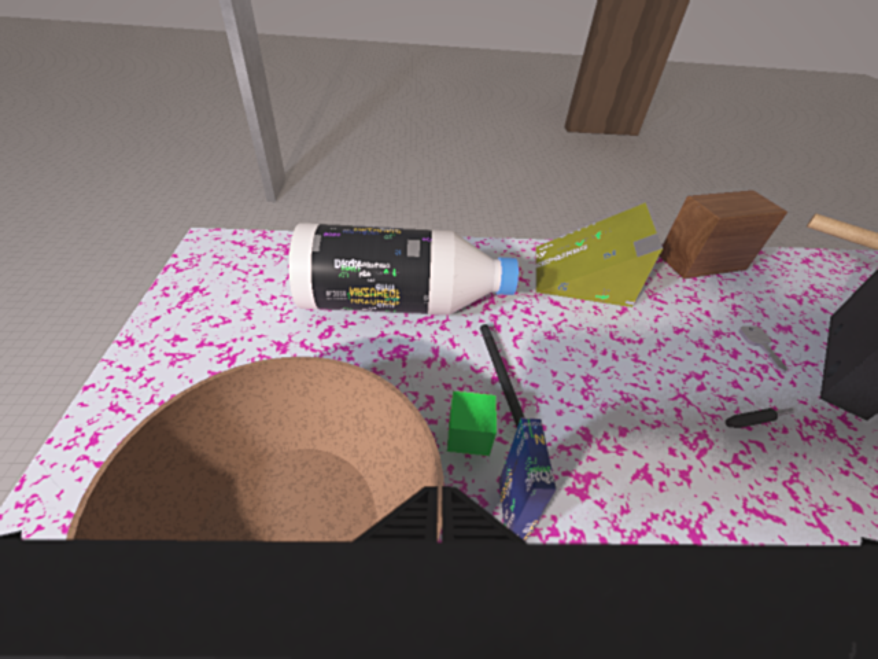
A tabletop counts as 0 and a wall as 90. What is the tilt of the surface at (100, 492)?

Approximately 80 degrees.

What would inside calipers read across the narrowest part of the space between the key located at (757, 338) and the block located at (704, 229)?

Approximately 7.0 cm.

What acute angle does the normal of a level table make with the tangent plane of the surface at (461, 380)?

Approximately 90 degrees.

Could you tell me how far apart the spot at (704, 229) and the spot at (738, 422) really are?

Approximately 18.2 cm.

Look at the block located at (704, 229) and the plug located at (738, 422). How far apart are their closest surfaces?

Approximately 15.2 cm.

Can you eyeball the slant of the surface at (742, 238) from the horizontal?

Approximately 90 degrees.

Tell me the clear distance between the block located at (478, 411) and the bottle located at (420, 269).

Approximately 7.9 cm.

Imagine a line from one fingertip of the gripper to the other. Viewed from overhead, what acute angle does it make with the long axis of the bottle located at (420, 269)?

Approximately 1 degree.

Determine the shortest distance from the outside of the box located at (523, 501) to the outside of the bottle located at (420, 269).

Approximately 12.7 cm.

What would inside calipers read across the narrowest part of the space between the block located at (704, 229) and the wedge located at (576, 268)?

Approximately 4.4 cm.

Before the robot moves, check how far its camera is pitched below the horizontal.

Approximately 45 degrees.

